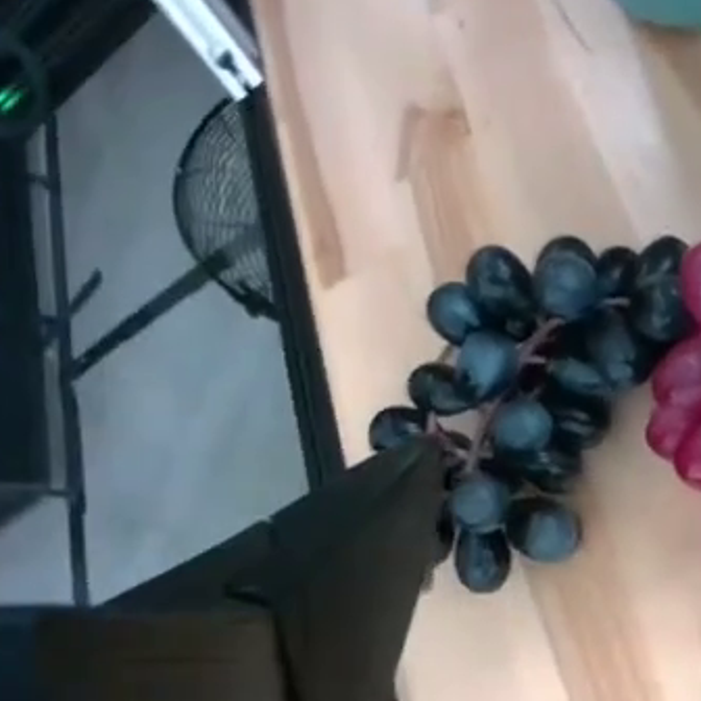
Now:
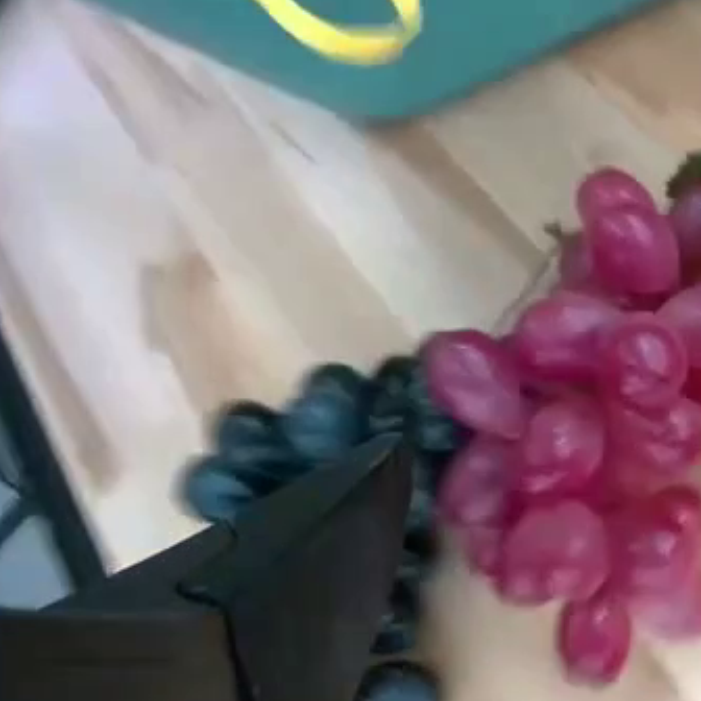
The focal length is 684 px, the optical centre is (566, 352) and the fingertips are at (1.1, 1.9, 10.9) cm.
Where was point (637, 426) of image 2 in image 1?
out of view
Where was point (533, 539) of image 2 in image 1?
out of view
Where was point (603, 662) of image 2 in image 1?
out of view
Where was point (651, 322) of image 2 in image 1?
out of view
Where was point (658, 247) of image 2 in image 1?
out of view
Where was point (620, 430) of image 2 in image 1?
out of view
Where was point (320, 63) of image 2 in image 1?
out of view
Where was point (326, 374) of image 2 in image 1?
[573, 244]
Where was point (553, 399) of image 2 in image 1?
out of view
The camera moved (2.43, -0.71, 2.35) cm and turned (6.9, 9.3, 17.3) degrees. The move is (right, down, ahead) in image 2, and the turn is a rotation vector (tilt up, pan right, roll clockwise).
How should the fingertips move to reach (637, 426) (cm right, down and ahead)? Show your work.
Same point in image 1: out of view, so can't triangulate
Depth by eye ≈ 12.8 cm
Right of the camera = (x - centre x) · depth / focal length = (637 - 566) · 12.8 / 684 = 1.3 cm
Down from the camera = (y - centre y) · depth / focal length = (426 - 352) · 12.8 / 684 = 1.4 cm
Offset = (right, down, depth) - fingertips = (1.3, 1.4, 12.8) - (1.1, 1.9, 10.9) = (0.2, -0.5, 1.9) cm
If I closed now, would that point be between the fingertips? no
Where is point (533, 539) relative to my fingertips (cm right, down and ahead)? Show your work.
Same point in image 1: out of view, so can't triangulate
Depth by eye ≈ 12.8 cm
Right of the camera = (x - centre x) · depth / focal length = (533 - 566) · 12.8 / 684 = -0.6 cm
Down from the camera = (y - centre y) · depth / focal length = (539 - 352) · 12.8 / 684 = 3.5 cm
Offset = (right, down, depth) - fingertips = (-0.6, 3.5, 12.8) - (1.1, 1.9, 10.9) = (-1.7, 1.6, 1.9) cm
If I closed now, would that point be between the fingertips? no
